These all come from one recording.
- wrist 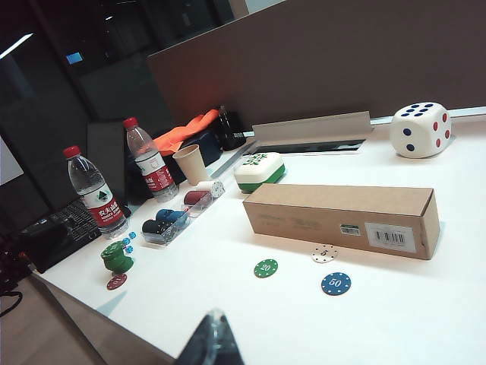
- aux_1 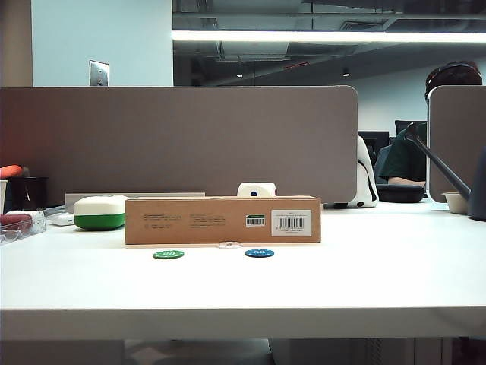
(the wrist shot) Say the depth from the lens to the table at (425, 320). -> about 36.4 cm
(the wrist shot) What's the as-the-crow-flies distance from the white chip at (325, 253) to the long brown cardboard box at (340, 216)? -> about 6.2 cm
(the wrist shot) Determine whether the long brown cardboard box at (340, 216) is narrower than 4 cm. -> no
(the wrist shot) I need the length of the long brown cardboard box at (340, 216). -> about 29.2 cm
